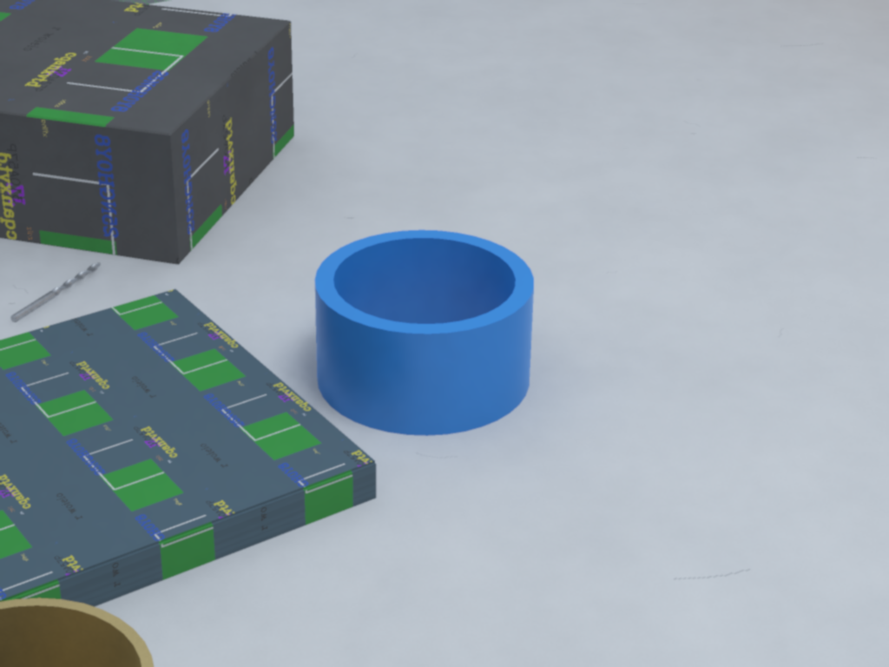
So is the spot at x=494, y=273 further from the camera than 500mm, would you say? yes
For this image, determine the depth of the spot at x=618, y=29. 1121mm
Give me the range from the camera to the spot at x=489, y=262. 741mm
